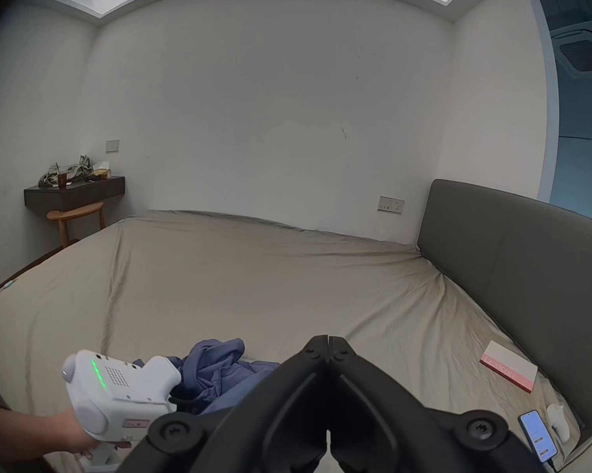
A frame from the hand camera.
depth of point <393, 302>
(A) 32.7 cm (B) 71.7 cm
Answer: (B) 71.7 cm
depth of point <385, 59>
(A) 50.0 cm (B) 107.5 cm
Answer: (B) 107.5 cm
depth of point <306, 209>
(A) 29.8 cm (B) 143.1 cm (C) 65.3 cm
Answer: (B) 143.1 cm
